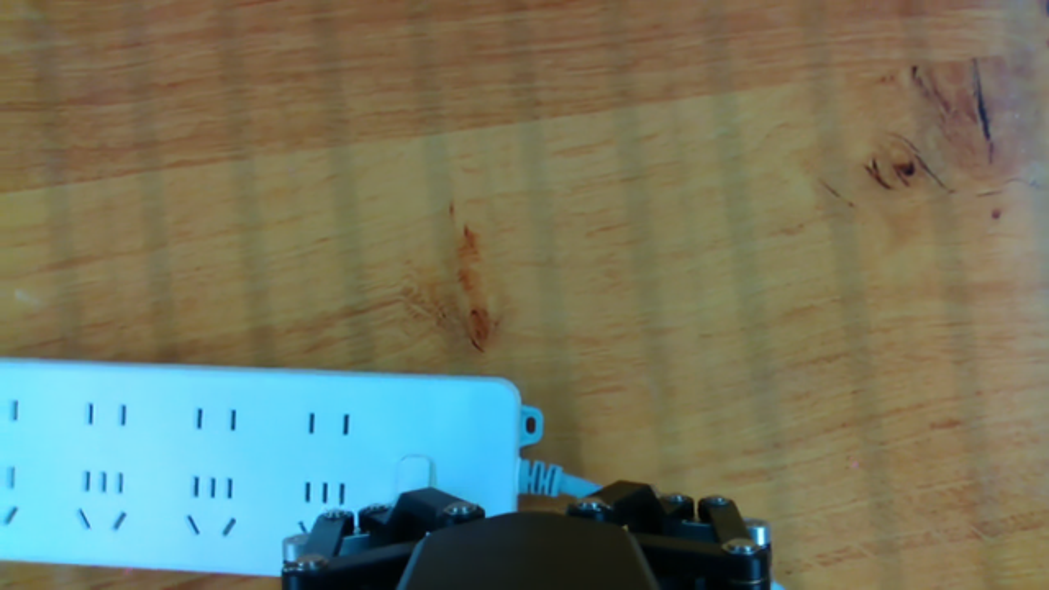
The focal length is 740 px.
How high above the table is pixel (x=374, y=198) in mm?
roughly 0 millimeters
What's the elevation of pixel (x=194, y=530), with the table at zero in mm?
roughly 29 millimeters
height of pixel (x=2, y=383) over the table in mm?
roughly 29 millimeters
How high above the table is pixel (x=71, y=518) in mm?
roughly 29 millimeters
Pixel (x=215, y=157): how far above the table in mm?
roughly 0 millimeters
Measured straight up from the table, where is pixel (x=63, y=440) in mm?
roughly 29 millimeters
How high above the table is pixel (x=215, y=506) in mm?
roughly 29 millimeters
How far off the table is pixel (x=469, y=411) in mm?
roughly 26 millimeters
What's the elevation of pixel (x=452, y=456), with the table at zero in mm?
roughly 27 millimeters
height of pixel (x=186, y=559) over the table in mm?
roughly 28 millimeters
